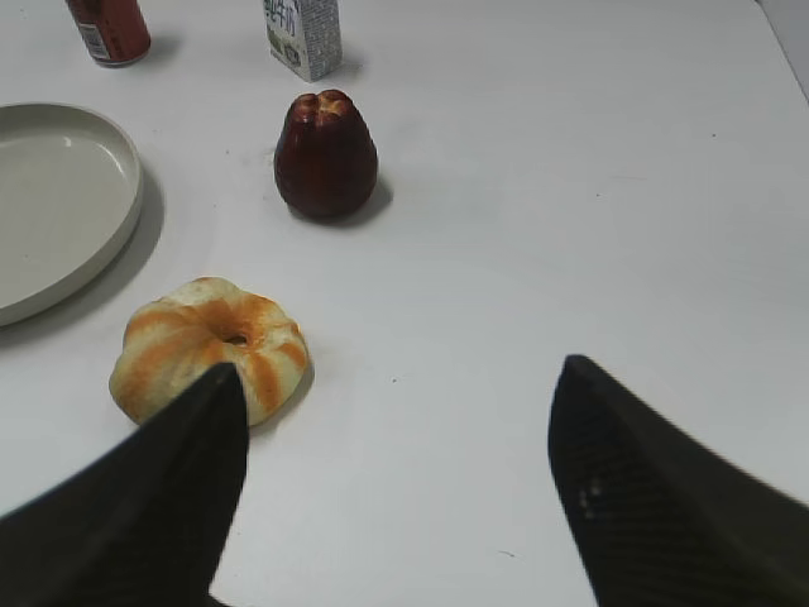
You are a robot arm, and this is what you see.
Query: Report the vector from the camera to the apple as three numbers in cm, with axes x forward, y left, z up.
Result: (40.9, 5.3, 7.7)
